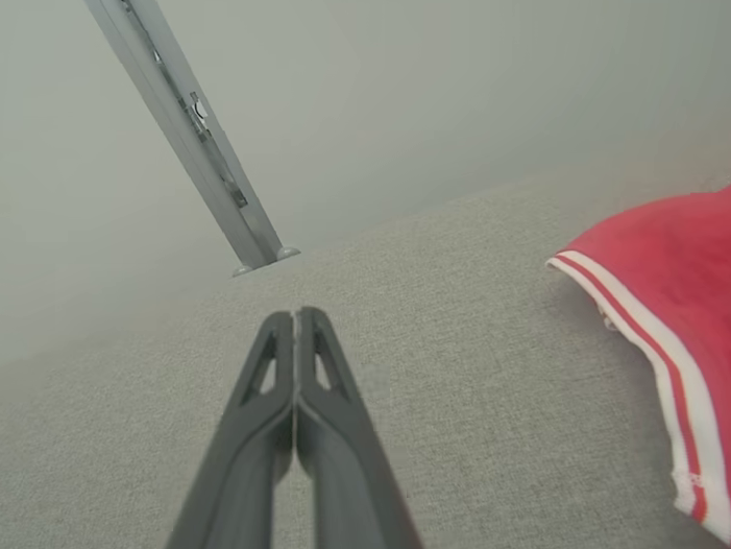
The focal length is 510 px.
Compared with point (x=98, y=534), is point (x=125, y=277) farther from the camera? Yes
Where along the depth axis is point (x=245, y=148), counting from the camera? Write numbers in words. Twenty-eight inches
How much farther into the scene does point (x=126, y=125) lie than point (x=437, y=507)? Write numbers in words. Eighteen inches
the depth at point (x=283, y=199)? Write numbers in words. Thirty inches
